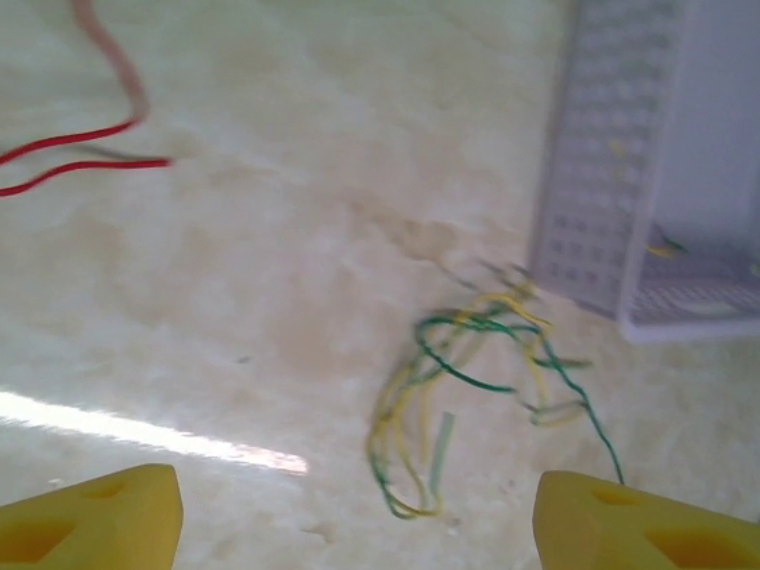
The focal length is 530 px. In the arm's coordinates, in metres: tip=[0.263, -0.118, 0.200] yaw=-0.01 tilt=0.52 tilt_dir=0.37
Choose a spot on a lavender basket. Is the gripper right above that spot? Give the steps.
Lavender basket: pixel (606, 174)
Where the gripper would land: (171, 279)
Error right in the picture ≈ 0.227 m
Error up in the picture ≈ 0.047 m
Picture right, in the arm's axes = (cos(yaw), sin(yaw)) = (cos(-0.01), sin(-0.01)) = (1.000, -0.010)
Picture up, in the arm's axes = (-sin(yaw), cos(yaw)) = (0.010, 1.000)
Move = error right × picture right + error up × picture up = 0.227 × (1.000, -0.010) + 0.047 × (0.010, 1.000) = (0.227, 0.045) m
Goal = tip + move = (0.263, -0.118) + (0.227, 0.045) = (0.490, -0.073) m
Distance to move = √(0.227² + 0.045²) = 0.231 m
Lined up (within 0.02 m)? 0.231 ≥ 0.02, so no
